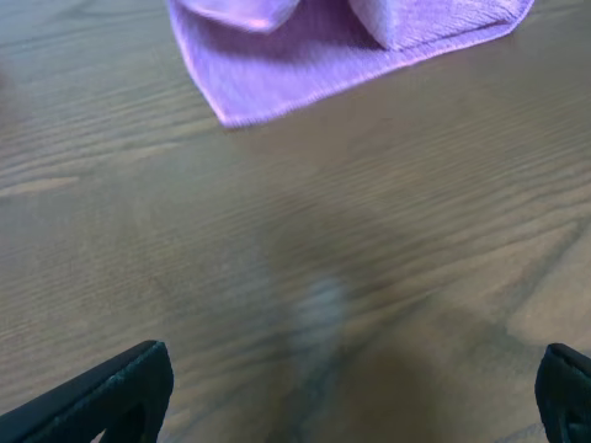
Based on the hand-eye camera, up or down to aim at the cloth at (277, 53)?
Answer: Up
Would the cloth at (277, 53) remain out ahead of the end effector after it moves 0.4 m forward? (yes/no)
Answer: No
I'm aiming for the cloth at (277, 53): left or right from here?
Answer: Left
